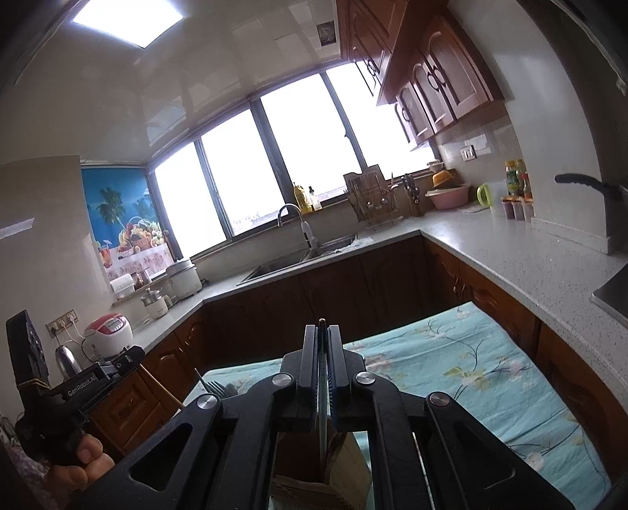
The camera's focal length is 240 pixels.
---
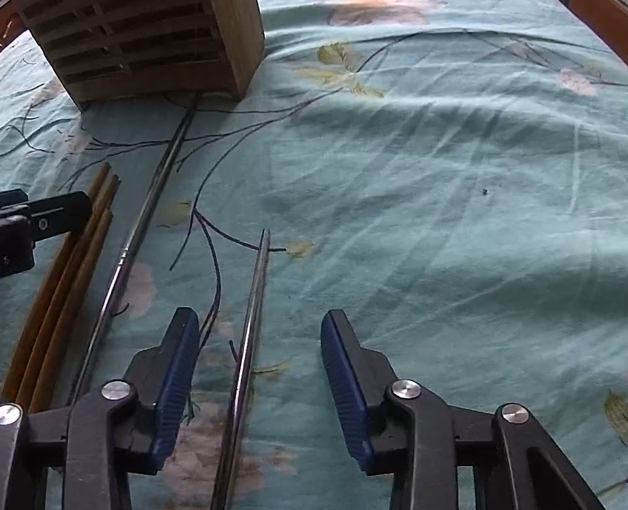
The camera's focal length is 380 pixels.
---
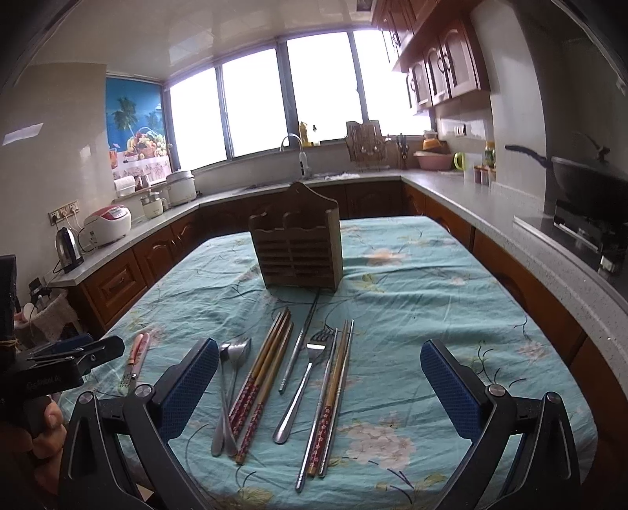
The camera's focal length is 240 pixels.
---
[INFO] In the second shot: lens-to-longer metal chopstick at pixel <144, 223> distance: 0.5 feet
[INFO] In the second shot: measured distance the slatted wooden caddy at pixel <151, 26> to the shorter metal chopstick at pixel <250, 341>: 0.5 feet
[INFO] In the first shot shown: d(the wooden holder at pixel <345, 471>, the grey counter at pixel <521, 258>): 2.1 feet
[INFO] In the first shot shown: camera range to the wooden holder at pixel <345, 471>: 0.5 feet
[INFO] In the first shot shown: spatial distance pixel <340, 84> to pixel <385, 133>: 1.9 feet
